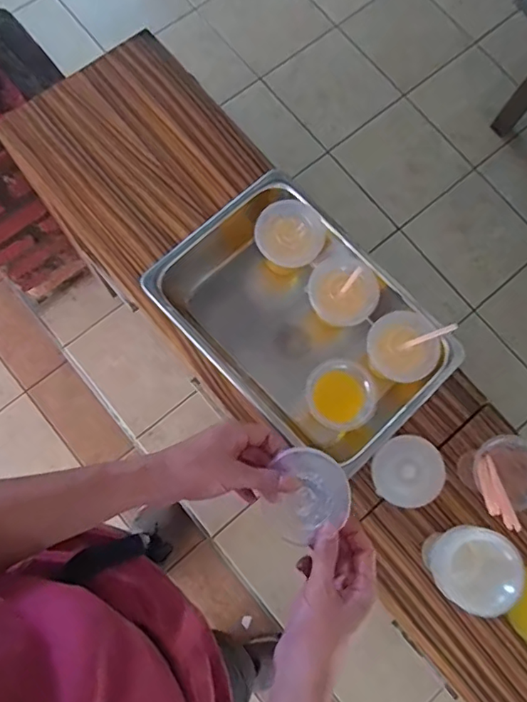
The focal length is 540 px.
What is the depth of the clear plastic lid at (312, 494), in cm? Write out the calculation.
Endpoints: (305, 447), (305, 547)
Physical span: about 10.1 cm
Span in the image = 547 - 447 = 100 px
Distance from the camera = focal length * physical span / span in the image = 540 * 10.1 / 100 = 54.5 cm
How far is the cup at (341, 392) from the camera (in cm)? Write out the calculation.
Endpoints: (341, 359), (341, 432)
Physical span: about 9.6 cm
Span in the image = 432 - 359 = 73 px
Distance from the camera = focal length * physical span / span in the image = 540 * 9.6 / 73 = 71.0 cm
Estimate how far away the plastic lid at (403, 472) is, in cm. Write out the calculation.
Endpoints: (370, 472), (445, 472)
Physical span: about 10.1 cm
Span in the image = 445 - 370 = 75 px
Distance from the camera = focal length * physical span / span in the image = 540 * 10.1 / 75 = 72.7 cm
